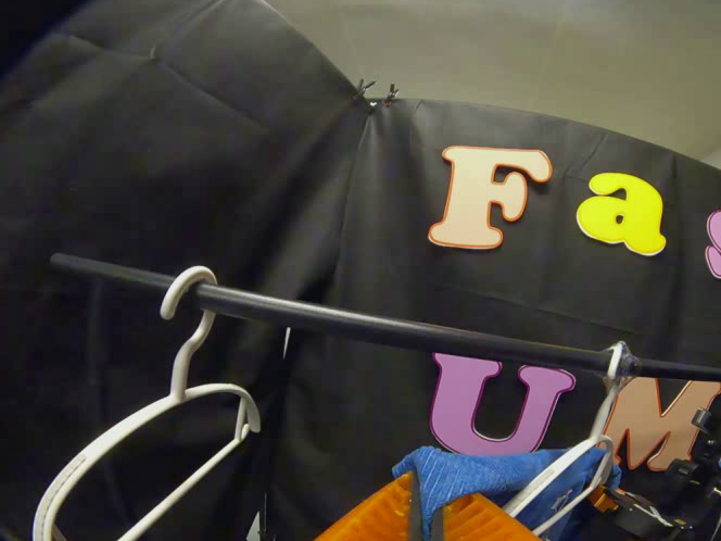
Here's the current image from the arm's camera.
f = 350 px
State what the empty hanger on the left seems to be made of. It seems to be made of white plastic.
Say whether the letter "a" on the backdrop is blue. No, the letter "a" is yellow.
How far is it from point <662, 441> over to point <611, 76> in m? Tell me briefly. About 1.785m.
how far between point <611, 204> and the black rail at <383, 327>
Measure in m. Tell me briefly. Around 0.746m.
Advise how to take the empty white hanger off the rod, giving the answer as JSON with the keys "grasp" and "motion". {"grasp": "hold the hanger gently by its neck, just below the hook", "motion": "lift it until the hook clears the rod, then move it away without knocking the rod"}
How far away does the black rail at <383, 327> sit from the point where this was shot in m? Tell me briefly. About 0.194m from the camera.
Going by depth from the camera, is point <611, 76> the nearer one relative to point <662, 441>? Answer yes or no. No.
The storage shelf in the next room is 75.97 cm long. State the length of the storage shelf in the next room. 75.97 cm
